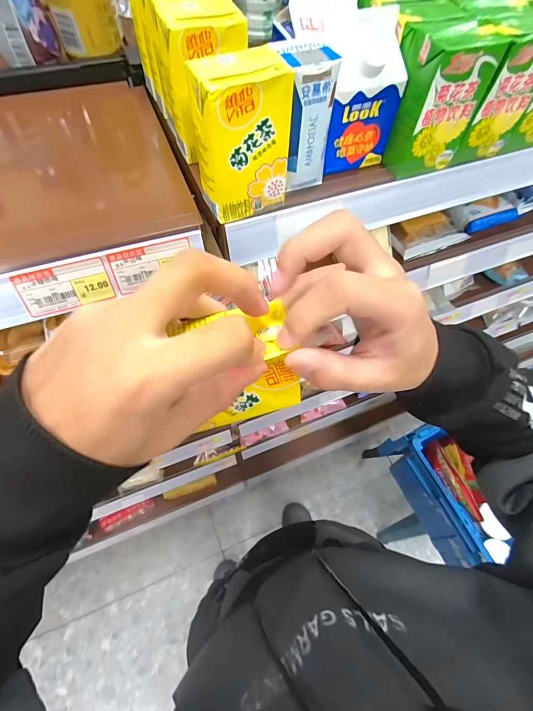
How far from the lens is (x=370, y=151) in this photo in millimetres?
342

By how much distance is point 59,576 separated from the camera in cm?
128.1

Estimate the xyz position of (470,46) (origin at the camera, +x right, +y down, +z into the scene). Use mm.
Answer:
(151, -229, 258)

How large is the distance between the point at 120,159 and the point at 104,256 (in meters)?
0.337

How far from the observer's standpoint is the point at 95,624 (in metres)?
1.230

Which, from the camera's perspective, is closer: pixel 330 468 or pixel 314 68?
pixel 314 68

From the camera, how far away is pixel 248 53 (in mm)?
236

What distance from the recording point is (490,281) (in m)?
0.743

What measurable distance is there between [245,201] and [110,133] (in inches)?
13.34

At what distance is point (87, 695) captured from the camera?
3.692 ft

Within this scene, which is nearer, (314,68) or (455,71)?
(314,68)

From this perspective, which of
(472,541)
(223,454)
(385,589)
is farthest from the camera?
(223,454)

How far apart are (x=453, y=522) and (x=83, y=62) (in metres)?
1.027

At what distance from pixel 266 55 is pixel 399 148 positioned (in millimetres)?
154

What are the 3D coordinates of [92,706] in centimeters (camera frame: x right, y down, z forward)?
(-55.3, 111.6, 111.1)

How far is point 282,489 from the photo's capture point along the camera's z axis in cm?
148.1

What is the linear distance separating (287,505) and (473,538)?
2.651ft

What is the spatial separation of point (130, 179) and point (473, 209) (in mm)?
539

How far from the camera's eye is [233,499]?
1.413 meters

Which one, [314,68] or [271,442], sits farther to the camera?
[271,442]

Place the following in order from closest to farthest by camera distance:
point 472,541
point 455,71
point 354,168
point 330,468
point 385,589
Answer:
point 455,71
point 385,589
point 354,168
point 472,541
point 330,468

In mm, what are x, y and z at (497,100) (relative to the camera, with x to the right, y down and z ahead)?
(204, -225, 308)

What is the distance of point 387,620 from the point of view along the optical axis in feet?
0.839
